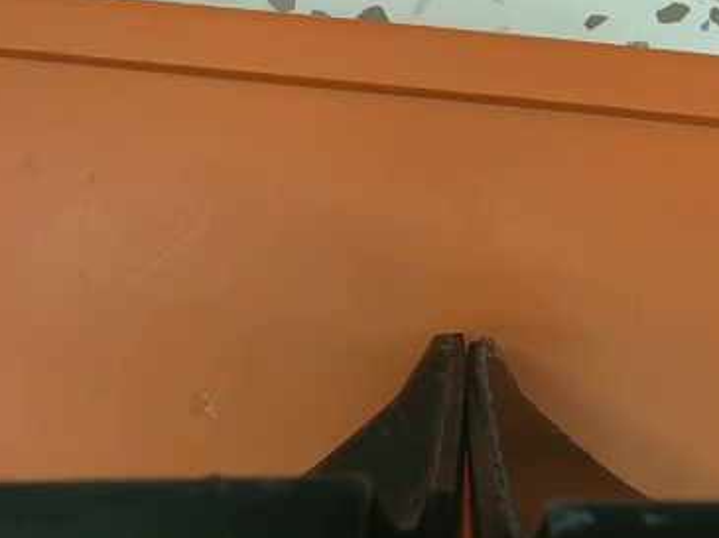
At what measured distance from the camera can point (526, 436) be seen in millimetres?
92

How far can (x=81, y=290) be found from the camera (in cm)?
16.4

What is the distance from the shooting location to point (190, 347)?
0.159 meters

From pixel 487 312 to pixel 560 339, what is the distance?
0.050ft

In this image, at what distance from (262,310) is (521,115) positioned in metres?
0.066

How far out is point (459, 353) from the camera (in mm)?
131

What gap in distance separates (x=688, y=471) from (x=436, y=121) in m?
0.086

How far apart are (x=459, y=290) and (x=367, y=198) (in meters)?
0.027

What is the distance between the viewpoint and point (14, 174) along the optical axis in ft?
0.553

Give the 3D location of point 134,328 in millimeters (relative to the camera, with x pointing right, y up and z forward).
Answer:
(-44, -12, 161)

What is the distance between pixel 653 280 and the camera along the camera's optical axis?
148 mm

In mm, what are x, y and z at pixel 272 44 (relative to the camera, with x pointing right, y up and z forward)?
(-18, 47, 164)

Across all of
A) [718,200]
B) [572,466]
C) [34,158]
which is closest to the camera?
[572,466]

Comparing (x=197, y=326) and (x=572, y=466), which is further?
(x=197, y=326)

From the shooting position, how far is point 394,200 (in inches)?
6.20

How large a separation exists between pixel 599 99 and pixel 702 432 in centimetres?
6.9

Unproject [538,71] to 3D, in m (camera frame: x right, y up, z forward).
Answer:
(0.037, 0.040, 0.155)

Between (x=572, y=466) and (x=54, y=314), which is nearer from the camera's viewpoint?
(x=572, y=466)

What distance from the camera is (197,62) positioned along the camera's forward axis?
164 mm

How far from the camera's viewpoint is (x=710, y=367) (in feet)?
0.475

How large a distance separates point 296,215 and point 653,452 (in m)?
0.085

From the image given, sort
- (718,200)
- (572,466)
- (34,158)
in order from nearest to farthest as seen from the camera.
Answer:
(572,466) < (718,200) < (34,158)

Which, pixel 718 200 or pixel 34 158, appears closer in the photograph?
pixel 718 200
